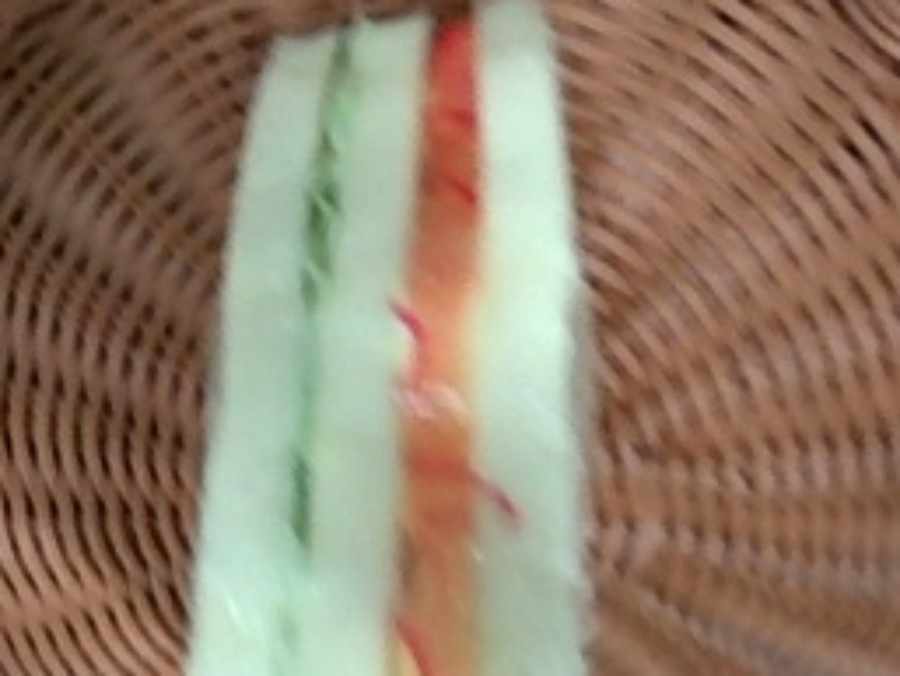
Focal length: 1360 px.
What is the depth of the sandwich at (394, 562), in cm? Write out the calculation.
Physical size ≈ 5.0 cm
Opposite edges: (197, 562), (583, 562)
Size in pixels = 583 - 197 = 386 px
Distance from the camera = focal length · physical size / size in pixels = 1360 · 5.0 / 386 = 17.6 cm
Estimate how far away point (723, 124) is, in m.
0.235
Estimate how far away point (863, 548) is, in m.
0.254
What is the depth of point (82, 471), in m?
0.262
